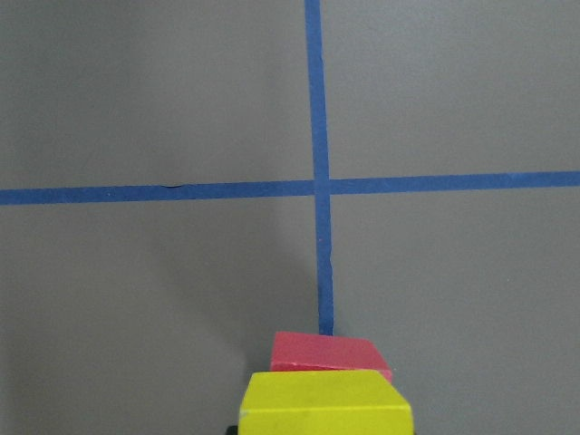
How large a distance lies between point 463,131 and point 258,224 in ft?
0.475

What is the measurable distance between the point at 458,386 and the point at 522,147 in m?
0.161

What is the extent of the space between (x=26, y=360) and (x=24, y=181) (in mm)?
115

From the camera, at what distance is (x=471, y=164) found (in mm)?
271

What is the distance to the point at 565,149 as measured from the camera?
27.2 cm

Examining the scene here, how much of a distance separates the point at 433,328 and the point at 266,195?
13.8cm

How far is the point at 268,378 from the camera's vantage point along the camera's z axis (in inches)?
6.51

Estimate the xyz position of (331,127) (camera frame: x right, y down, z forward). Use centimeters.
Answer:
(2.6, -5.9, 27.0)

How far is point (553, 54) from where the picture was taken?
27.1 cm

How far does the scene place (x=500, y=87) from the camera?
0.271 meters

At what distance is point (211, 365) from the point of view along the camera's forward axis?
271 mm

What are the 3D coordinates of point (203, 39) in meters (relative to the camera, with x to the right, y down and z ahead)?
(-0.055, -0.115, 0.269)

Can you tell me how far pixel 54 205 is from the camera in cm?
26.9

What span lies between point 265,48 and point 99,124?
0.383 feet

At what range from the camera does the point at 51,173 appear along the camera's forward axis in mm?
269

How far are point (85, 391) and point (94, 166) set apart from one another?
0.477 ft

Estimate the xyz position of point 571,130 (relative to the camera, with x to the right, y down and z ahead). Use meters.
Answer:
(0.183, -0.057, 0.272)

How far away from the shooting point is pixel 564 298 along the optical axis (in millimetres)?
273
